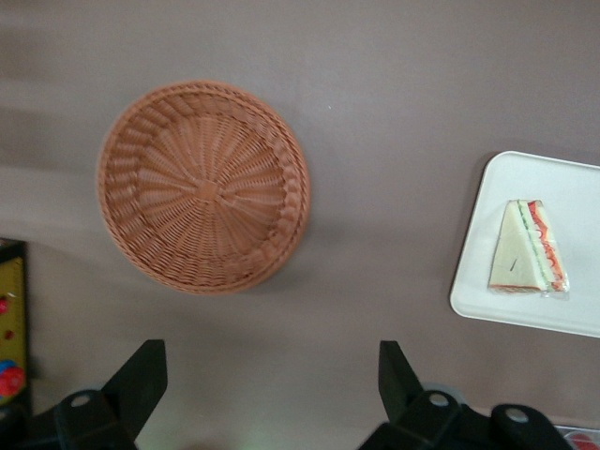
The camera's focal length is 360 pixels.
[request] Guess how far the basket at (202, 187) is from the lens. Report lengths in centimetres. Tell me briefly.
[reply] Looks like 53 cm.
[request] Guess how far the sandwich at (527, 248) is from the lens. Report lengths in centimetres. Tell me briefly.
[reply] Looks like 49 cm.
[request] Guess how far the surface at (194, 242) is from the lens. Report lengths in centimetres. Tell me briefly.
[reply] Looks like 55 cm.
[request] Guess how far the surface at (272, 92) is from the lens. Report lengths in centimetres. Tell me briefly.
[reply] Looks like 52 cm.
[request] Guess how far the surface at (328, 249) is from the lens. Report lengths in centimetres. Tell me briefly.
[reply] Looks like 57 cm.
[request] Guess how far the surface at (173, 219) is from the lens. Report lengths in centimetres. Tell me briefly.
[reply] Looks like 55 cm.
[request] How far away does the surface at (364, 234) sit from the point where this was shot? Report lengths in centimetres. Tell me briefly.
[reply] 56 cm or so.
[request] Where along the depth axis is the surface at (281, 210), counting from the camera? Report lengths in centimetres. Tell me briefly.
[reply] Around 54 cm.
